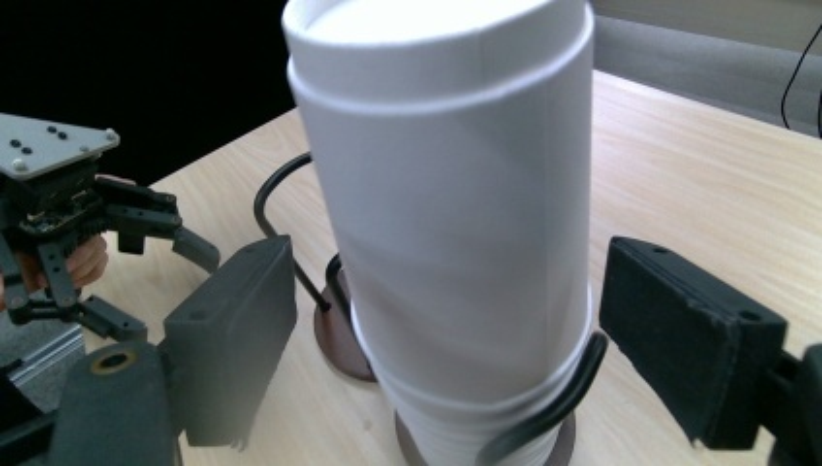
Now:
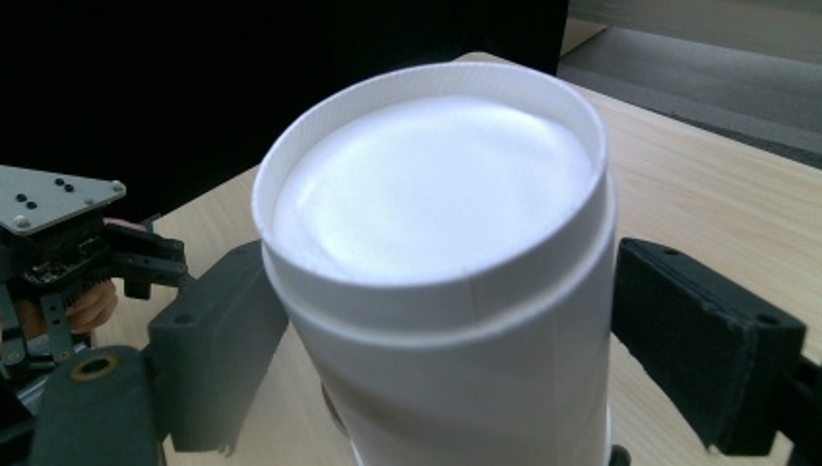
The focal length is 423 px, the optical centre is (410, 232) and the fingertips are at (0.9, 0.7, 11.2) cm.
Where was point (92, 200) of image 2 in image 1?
[87, 148]
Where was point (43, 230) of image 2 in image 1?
[40, 175]
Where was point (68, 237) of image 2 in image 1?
[63, 186]
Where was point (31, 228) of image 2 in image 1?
[29, 172]
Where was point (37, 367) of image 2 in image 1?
[40, 312]
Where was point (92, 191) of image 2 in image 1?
[86, 139]
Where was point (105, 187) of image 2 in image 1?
[99, 136]
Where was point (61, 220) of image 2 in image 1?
[57, 166]
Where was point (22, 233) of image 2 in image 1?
[19, 178]
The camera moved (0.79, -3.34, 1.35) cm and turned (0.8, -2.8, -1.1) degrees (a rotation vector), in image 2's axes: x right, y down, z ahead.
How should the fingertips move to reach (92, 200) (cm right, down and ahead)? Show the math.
Match in image 1: (87, 148)
Lens distortion: small
With the camera's turn undone = (87, 148) rotated by (-0.8, 2.8, 1.1) degrees = (121, 151)
Parallax in y = 151 - 200 = -49 px
Pixels from centre = 151 - 232 = -81 px
Depth = (focal length · move down - pixels from centre · move ahead) / parallax = (423 · (-3.34) - (-81) · 1.35) / (-49) = (-1412.82 - (-109.35)) / (-49) = -1303.47 / (-49) = 26.6 cm
Right of the camera ≈ -20.3 cm
Down from the camera ≈ -2.0 cm
From the fingertips = (right, down, depth) - fingertips = (-20.3, -2.0, 26.6) - (0.9, 0.7, 11.2) = (-21.2, -2.7, 15.4) cm
Would the fingertips close on that exact spot? no
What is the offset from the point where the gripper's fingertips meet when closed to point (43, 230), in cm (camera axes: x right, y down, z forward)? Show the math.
Match in image 1: (40, 175)
Lens distortion: small
With the camera's turn undone = (40, 175) rotated by (-0.8, 2.8, 1.1) degrees = (77, 177)
Parallax in y = 177 - 230 = -53 px
Pixels from centre = 177 - 232 = -55 px
Depth = (focal length · move down - pixels from centre · move ahead) / parallax = (423 · (-3.34) - (-55) · 1.35) / (-53) = (-1412.82 - (-74.25)) / (-53) = -1338.57 / (-53) = 25.3 cm
Right of the camera ≈ -22.2 cm
Down from the camera ≈ -0.1 cm
From the fingertips = (right, down, depth) - fingertips = (-22.2, -0.1, 25.3) - (0.9, 0.7, 11.2) = (-23.1, -0.8, 14.1) cm
Would the fingertips close on that exact spot? no
